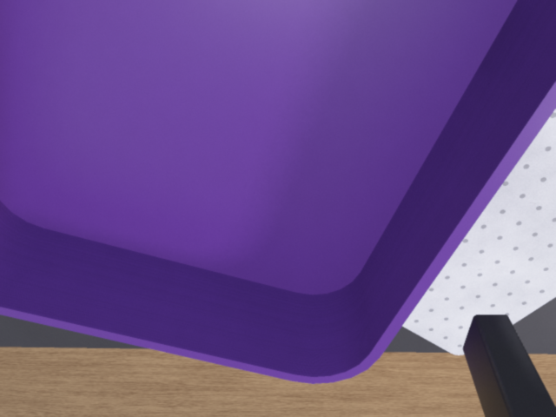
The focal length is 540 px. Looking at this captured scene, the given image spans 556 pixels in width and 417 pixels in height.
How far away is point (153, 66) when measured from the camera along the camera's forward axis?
0.851 ft

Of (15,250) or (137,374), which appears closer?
(15,250)

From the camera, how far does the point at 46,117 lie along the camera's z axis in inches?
10.99

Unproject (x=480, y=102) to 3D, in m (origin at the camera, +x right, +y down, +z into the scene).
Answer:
(0.090, -0.047, 0.241)

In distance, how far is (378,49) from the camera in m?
0.250

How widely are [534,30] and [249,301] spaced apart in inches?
8.24

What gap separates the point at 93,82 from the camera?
266 mm

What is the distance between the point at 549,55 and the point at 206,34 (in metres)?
0.143

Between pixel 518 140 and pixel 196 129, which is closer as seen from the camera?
pixel 518 140

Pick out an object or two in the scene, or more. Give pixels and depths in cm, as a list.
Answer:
- bin (255, 166): 29.2 cm

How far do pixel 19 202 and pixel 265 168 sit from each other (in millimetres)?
145

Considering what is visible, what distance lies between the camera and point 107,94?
0.884 ft

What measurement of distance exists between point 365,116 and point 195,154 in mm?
90

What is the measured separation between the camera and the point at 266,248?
1.074ft

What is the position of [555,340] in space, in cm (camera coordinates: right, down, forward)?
(19.1, 9.1, 37.4)

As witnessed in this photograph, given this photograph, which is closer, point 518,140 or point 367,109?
point 518,140

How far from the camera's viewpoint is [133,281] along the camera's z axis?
31.6cm

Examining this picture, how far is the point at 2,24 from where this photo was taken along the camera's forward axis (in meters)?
0.250
